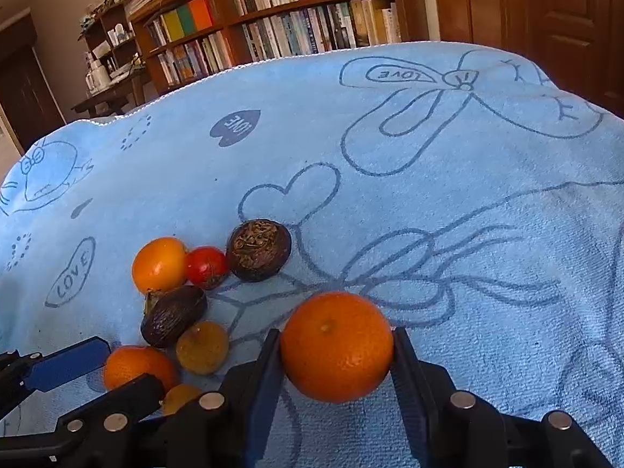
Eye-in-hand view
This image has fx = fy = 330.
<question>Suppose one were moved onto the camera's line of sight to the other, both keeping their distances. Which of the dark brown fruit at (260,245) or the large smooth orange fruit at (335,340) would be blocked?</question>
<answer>the dark brown fruit</answer>
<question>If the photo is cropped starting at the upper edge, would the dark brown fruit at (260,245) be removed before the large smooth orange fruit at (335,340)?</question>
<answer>yes</answer>
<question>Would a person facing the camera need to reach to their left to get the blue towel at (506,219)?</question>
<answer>yes</answer>
